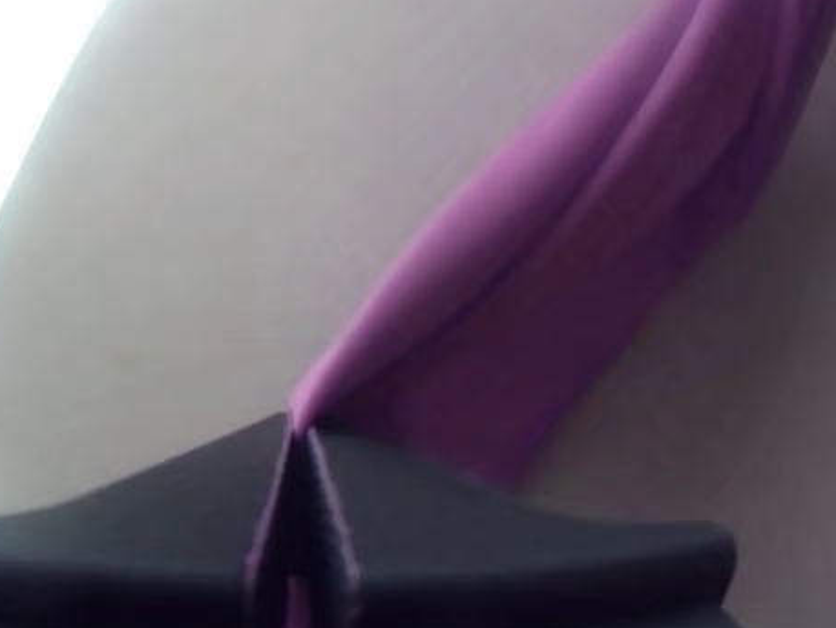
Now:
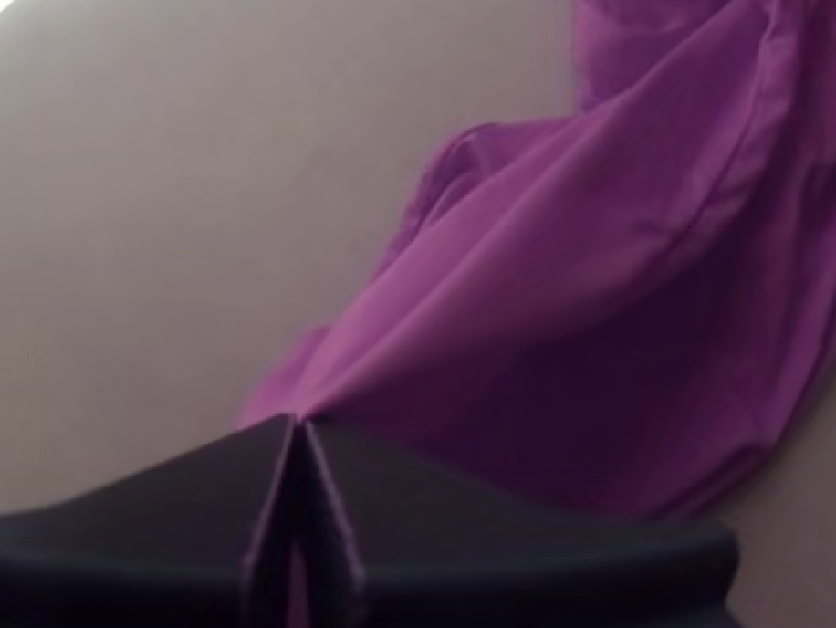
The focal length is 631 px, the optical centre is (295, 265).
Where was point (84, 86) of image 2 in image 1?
[229, 38]
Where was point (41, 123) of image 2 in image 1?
[199, 88]
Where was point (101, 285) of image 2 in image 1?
[335, 219]
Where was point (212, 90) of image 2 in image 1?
out of view
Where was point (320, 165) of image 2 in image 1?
[506, 37]
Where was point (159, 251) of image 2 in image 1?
[382, 166]
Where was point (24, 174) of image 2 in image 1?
[204, 141]
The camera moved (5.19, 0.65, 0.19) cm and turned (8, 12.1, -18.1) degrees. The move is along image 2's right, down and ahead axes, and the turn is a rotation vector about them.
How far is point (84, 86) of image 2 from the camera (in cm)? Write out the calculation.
Same point in image 1: (229, 38)
Lens distortion: too large to triangulate
Depth: about 37.0 cm
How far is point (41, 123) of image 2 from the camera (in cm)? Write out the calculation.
Same point in image 1: (199, 88)
Lens distortion: too large to triangulate
Depth: about 36.5 cm
